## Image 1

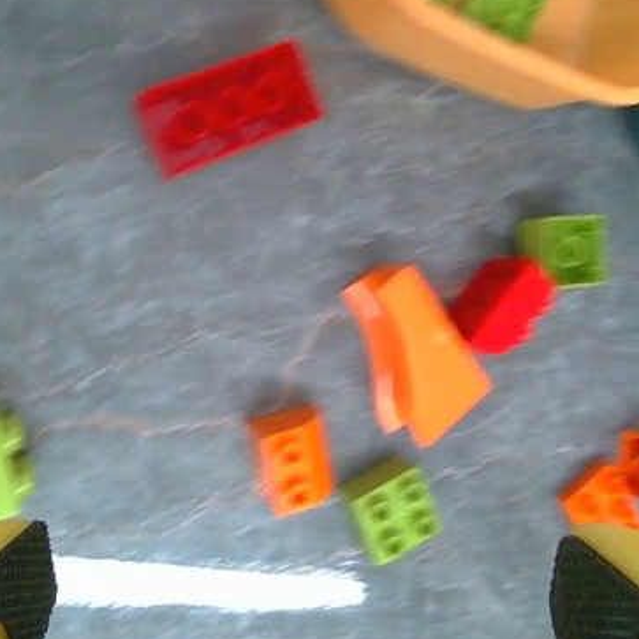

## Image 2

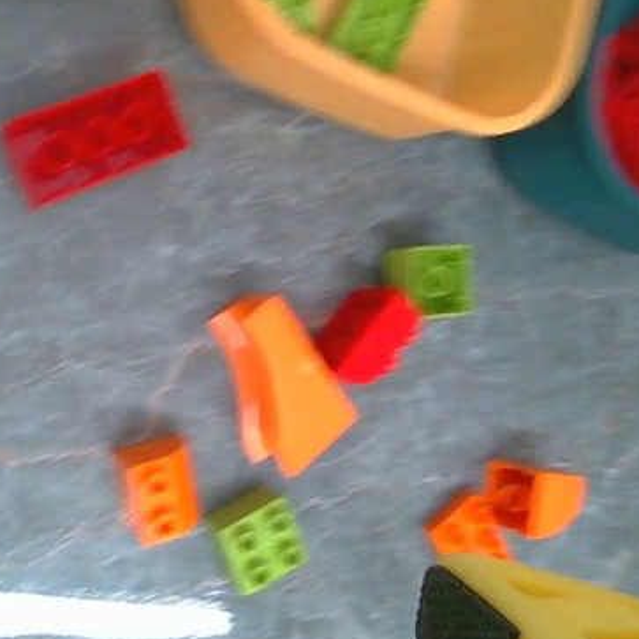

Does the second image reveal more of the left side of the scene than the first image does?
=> no
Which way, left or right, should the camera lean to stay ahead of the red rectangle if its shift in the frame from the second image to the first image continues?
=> right
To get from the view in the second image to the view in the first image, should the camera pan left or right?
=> left
